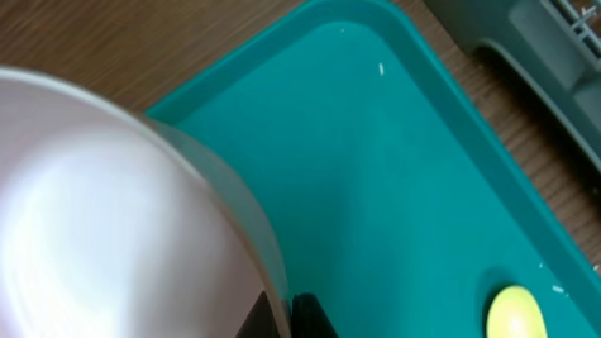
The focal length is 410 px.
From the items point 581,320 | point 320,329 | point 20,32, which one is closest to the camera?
point 320,329

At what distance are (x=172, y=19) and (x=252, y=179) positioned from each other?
124mm

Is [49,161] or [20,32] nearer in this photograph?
[49,161]

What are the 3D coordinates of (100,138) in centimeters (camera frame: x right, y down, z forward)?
(-5.9, -0.9, 11.9)

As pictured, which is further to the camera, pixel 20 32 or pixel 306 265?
pixel 20 32

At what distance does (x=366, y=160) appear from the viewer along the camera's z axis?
0.262 meters

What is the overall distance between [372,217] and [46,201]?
0.606ft

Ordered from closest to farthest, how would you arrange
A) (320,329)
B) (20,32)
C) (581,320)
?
(320,329) < (581,320) < (20,32)

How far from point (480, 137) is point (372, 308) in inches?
4.84

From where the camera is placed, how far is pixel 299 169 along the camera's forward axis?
0.871ft

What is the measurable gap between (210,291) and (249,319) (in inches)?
2.25

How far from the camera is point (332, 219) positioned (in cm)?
26.2

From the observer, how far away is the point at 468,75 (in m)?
0.260

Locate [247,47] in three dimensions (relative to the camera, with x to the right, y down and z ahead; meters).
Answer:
(-0.034, -0.078, 0.262)

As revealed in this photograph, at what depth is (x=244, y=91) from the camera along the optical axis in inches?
10.68

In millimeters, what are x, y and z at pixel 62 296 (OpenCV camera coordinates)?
(-77, 41, 130)

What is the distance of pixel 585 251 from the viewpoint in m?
0.249

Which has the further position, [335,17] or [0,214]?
[335,17]

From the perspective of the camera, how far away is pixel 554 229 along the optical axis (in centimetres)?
24.0

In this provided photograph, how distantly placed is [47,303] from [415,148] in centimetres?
20.9

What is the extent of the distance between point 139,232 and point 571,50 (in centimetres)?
20.2

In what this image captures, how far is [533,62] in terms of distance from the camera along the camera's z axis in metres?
0.214

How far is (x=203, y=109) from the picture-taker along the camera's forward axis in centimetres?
27.3
